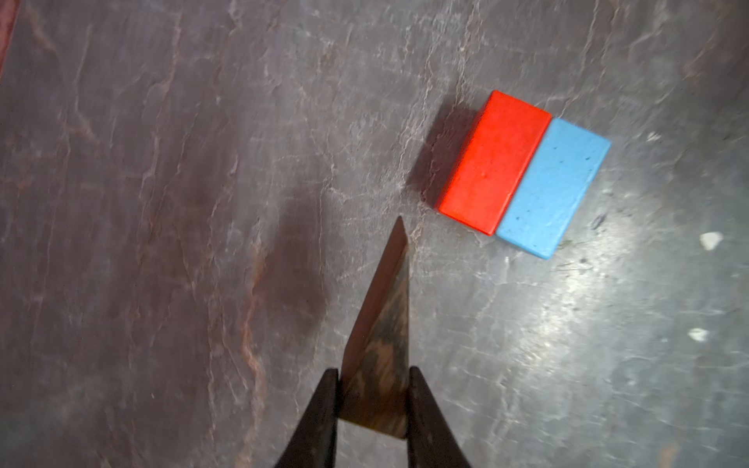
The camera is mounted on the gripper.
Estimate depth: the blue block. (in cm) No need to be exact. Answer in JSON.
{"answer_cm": 12}
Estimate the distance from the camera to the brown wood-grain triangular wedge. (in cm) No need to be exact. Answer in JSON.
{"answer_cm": 8}
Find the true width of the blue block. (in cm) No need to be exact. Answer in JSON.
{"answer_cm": 3}
